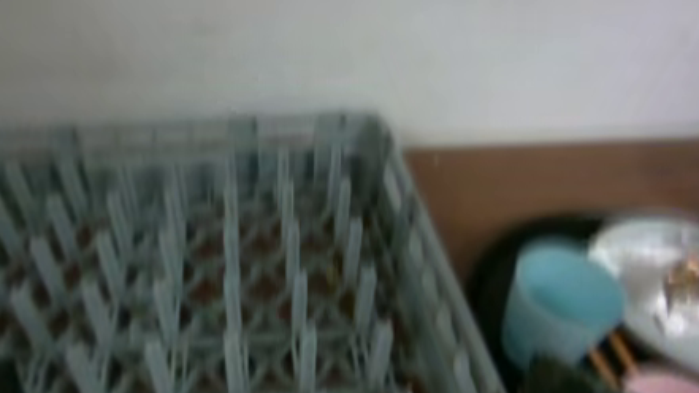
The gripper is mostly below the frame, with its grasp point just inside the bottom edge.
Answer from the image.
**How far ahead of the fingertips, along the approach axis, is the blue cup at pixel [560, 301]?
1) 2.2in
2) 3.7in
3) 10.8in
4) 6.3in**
3

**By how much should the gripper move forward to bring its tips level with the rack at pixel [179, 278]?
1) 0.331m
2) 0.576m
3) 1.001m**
1

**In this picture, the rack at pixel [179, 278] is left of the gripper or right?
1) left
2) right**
1

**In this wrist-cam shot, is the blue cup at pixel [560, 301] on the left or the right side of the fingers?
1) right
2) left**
1

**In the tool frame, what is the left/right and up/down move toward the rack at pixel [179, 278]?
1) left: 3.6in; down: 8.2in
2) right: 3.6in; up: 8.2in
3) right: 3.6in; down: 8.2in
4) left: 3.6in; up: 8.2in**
1

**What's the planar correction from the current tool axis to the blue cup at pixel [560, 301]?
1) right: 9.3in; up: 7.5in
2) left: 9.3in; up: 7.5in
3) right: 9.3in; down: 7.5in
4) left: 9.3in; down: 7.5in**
3

